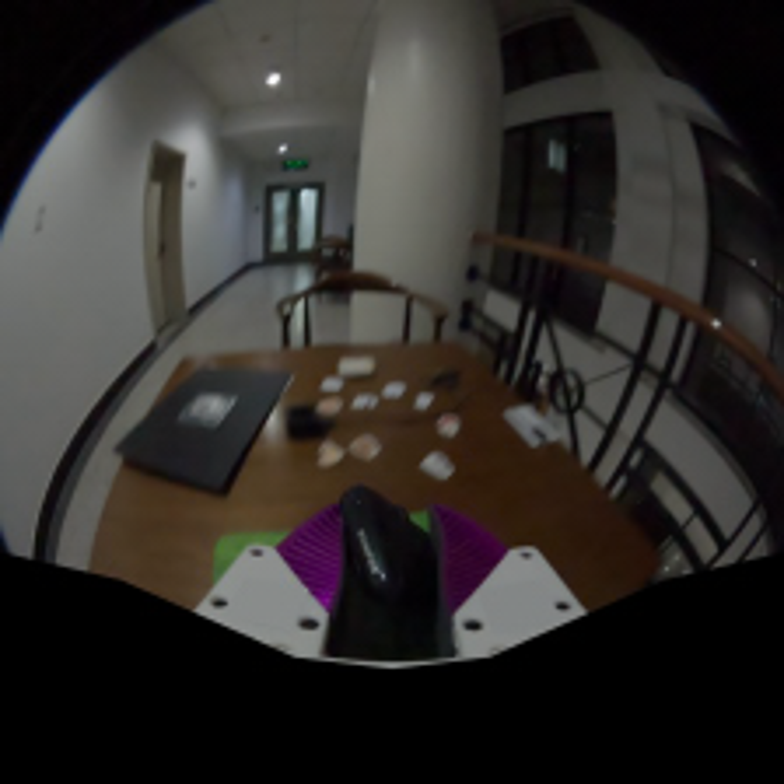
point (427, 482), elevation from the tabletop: 0.00 metres
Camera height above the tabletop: 0.28 metres
